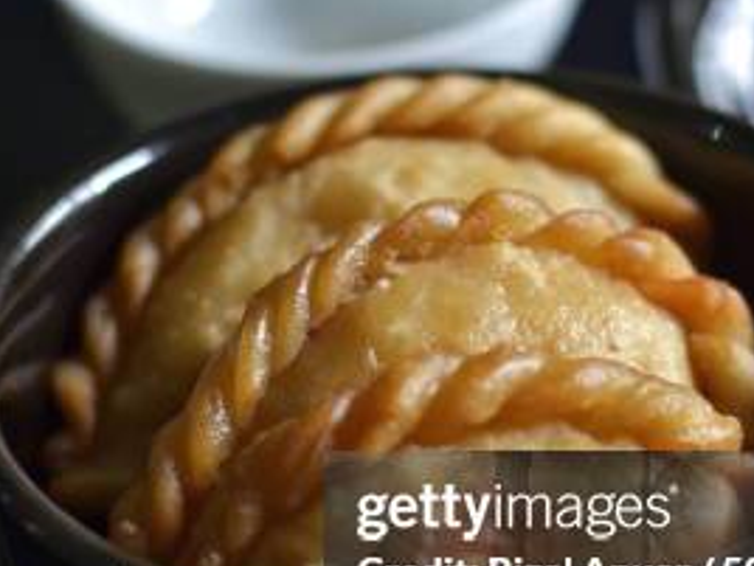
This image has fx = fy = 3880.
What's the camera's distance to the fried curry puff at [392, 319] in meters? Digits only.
0.465
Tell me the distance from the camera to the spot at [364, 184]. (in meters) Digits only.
0.500
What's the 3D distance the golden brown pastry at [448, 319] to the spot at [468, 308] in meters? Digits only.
0.003
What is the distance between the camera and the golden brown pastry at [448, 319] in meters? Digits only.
0.466
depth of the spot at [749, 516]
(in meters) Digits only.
0.463
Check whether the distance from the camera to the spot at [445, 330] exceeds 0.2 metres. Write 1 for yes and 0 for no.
1
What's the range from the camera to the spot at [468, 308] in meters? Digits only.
0.467
